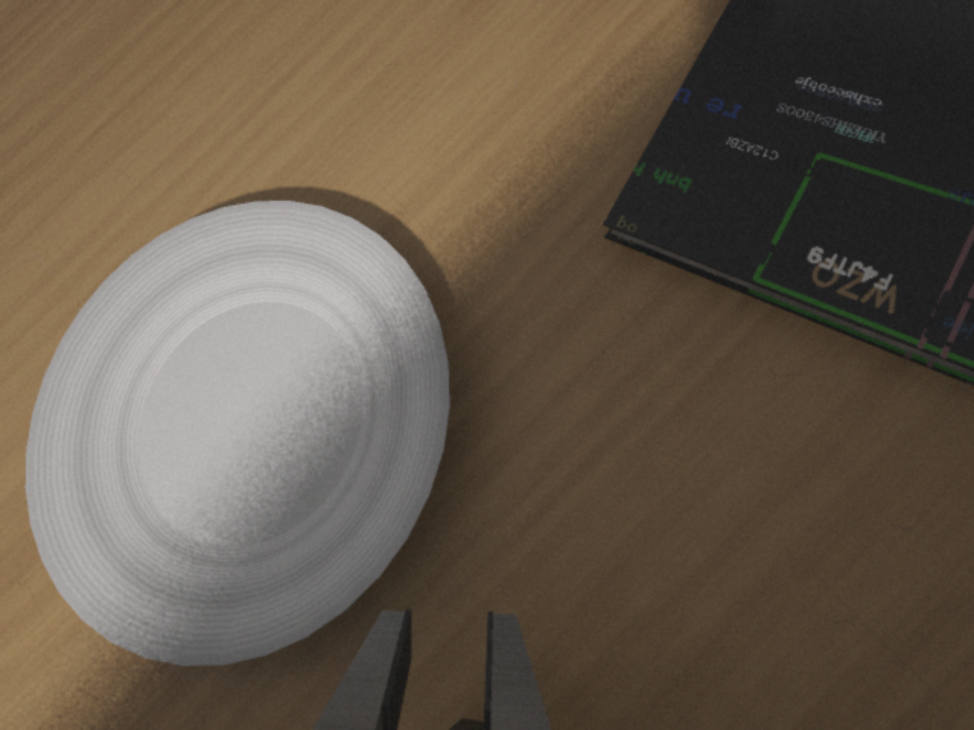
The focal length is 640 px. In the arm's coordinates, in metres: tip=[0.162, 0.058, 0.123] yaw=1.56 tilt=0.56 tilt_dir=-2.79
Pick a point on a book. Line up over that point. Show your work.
Book: at (825, 171)
Spot straight below the gripper: (489, 619)
Offset right in the picture: about 0.103 m
Offset up in the picture: about 0.131 m
Picture right, in the arm's axes = (cos(yaw), sin(yaw)) = (cos(1.56), sin(1.56)) = (0.011, 1.000)
Picture up, in the arm's axes = (-sin(yaw), cos(yaw)) = (-1.000, 0.011)
Move = offset right * picture right + offset up * picture up = 0.103 * (0.011, 1.000) + 0.131 * (-1.000, 0.011) = (-0.130, 0.104) m
Goal = tip + move = (0.162, 0.058) + (-0.130, 0.104) = (0.032, 0.162) m
Length of the move = sqrt((-0.130)^2 + 0.104^2) = 0.166 m
Lined up before moving (within 0.02 m)? 0.166 >= 0.02, so no
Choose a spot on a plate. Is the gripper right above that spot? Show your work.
Plate: at (238, 432)
Spot straight below the gripper: (489, 619)
Offset right in the picture: about -0.089 m
Offset up in the picture: about 0.056 m
Picture right, in the arm's axes = (cos(yaw), sin(yaw)) = (cos(1.56), sin(1.56)) = (0.011, 1.000)
Picture up, in the arm's axes = (-sin(yaw), cos(yaw)) = (-1.000, 0.011)
Move = offset right * picture right + offset up * picture up = -0.089 * (0.011, 1.000) + 0.056 * (-1.000, 0.011) = (-0.057, -0.088) m
Goal = tip + move = (0.162, 0.058) + (-0.057, -0.088) = (0.105, -0.030) m
Length of the move = sqrt((-0.057)^2 + (-0.088)^2) = 0.105 m
Lined up (within 0.02 m)? 0.105 >= 0.02, so no
